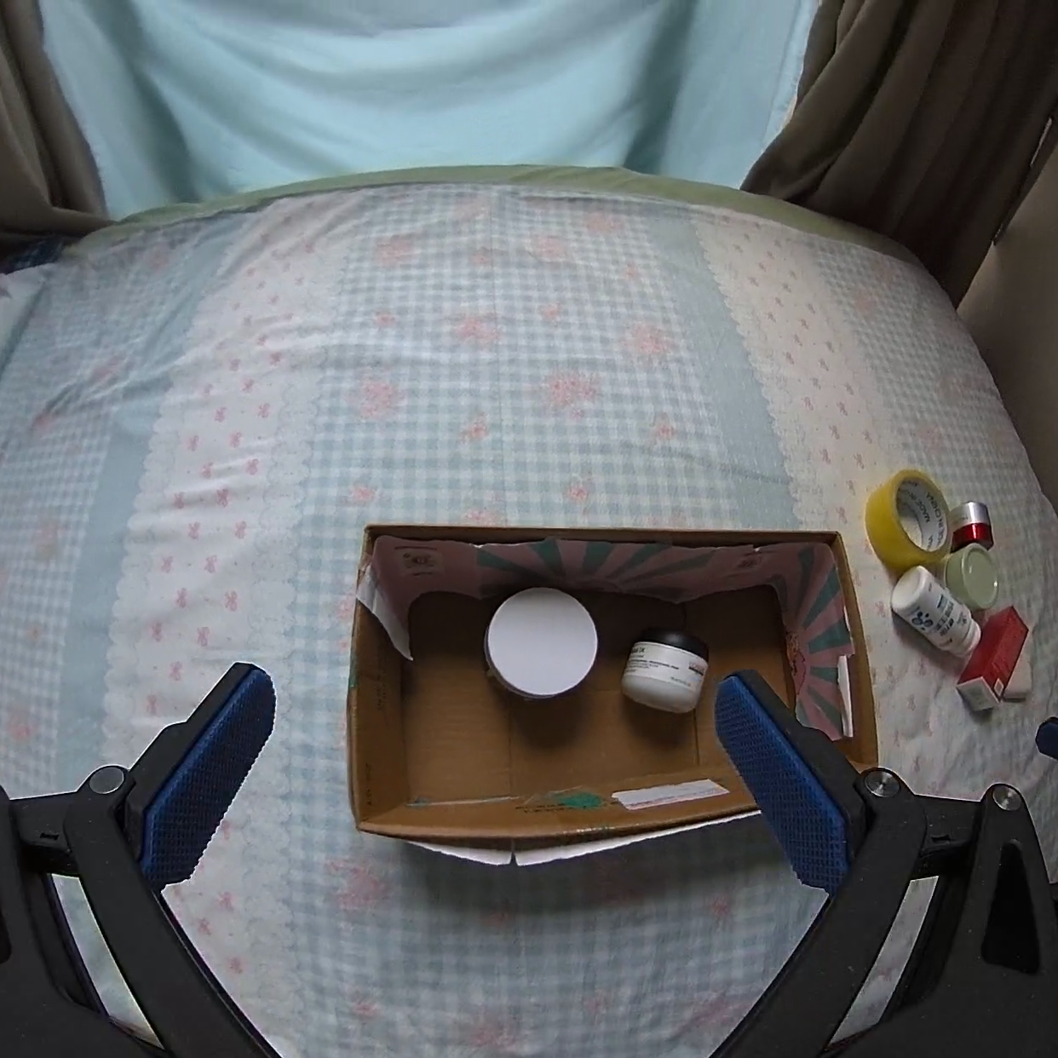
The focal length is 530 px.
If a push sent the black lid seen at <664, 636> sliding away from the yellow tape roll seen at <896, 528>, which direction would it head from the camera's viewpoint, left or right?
Left

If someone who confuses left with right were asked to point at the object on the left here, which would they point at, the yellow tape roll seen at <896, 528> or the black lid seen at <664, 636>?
The yellow tape roll

